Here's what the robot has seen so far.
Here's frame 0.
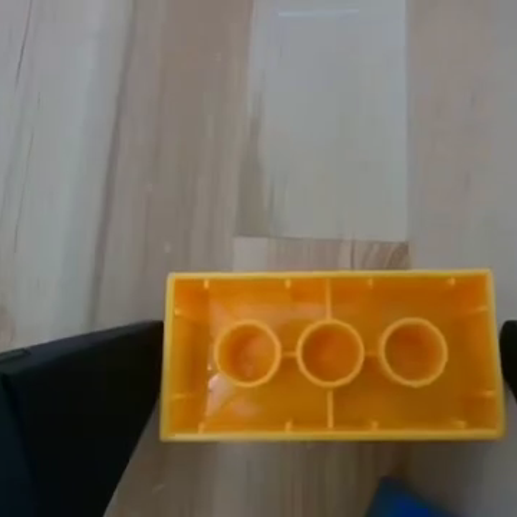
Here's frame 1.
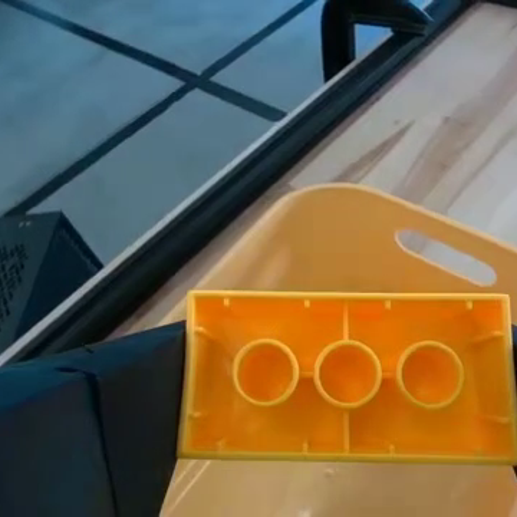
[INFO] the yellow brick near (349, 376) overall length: 6.3 cm
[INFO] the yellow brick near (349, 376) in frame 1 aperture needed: 3.2 cm
